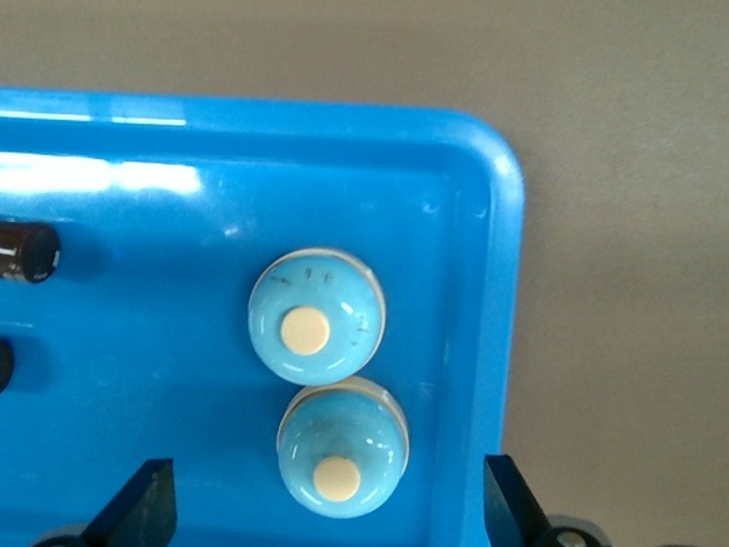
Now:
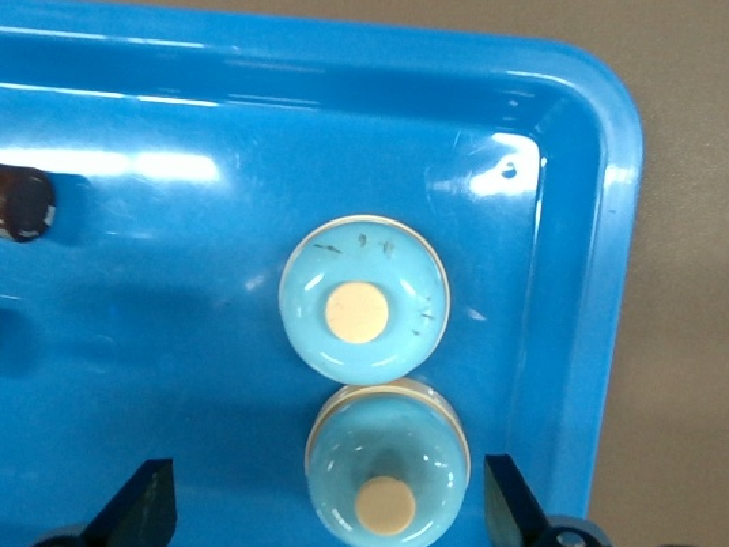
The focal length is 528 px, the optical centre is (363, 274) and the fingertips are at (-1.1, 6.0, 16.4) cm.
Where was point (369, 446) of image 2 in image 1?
[323, 433]
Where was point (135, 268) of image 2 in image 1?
[131, 296]
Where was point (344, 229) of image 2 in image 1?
[295, 263]
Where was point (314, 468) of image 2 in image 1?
[283, 452]
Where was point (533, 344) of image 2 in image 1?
[453, 341]
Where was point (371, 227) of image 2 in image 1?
[316, 261]
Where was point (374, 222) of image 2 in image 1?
[319, 255]
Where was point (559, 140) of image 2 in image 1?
[463, 182]
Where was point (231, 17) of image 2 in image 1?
[198, 100]
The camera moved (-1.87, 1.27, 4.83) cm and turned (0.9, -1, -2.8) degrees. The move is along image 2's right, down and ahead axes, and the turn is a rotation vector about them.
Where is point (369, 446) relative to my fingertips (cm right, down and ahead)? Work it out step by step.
In image 1: (323, 433)
Lens distortion: small
With the camera's turn undone = (323, 433) rotated by (-0.9, 1, 2.8) degrees = (324, 440)
Parallax in x = 324 - 369 = -45 px
Pixels from centre = 324 - 363 = -39 px
Depth = (focal length · move right - pixels from centre · move ahead) / parallax = (528 · (-1.87) - (-39) · 4.83) / (-45) = (-987.36 - (-188.37)) / (-45) = -798.99 / (-45) = 17.8 cm
Right of the camera = (x - centre x) · depth / focal length = (369 - 363) · 17.8 / 528 = 0.2 cm
Down from the camera = (y - centre y) · depth / focal length = (446 - 274) · 17.8 / 528 = 5.8 cm
From the fingertips = (right, down, depth) - fingertips = (0.2, 5.8, 17.8) - (-1.1, 6.0, 16.4) = (1.3, -0.2, 1.4) cm
Would closing now pinch that exact spot? maybe
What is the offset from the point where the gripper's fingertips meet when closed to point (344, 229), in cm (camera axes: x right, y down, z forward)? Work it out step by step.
In image 1: (295, 263)
Lens distortion: small
With the camera's turn undone = (295, 263) rotated by (-0.9, 1, 2.8) degrees = (305, 268)
Parallax in x = 305 - 344 = -39 px
Pixels from centre = 305 - 363 = -58 px
Depth = (focal length · move right - pixels from centre · move ahead) / parallax = (528 · (-1.87) - (-58) · 4.83) / (-39) = (-987.36 - (-280.14)) / (-39) = -707.22 / (-39) = 18.1 cm
Right of the camera = (x - centre x) · depth / focal length = (344 - 363) · 18.1 / 528 = -0.7 cm
Down from the camera = (y - centre y) · depth / focal length = (229 - 274) · 18.1 / 528 = -1.5 cm
From the fingertips = (right, down, depth) - fingertips = (-0.7, -1.5, 18.1) - (-1.1, 6.0, 16.4) = (0.4, -7.5, 1.7) cm
Would closing now pinch that exact spot? no
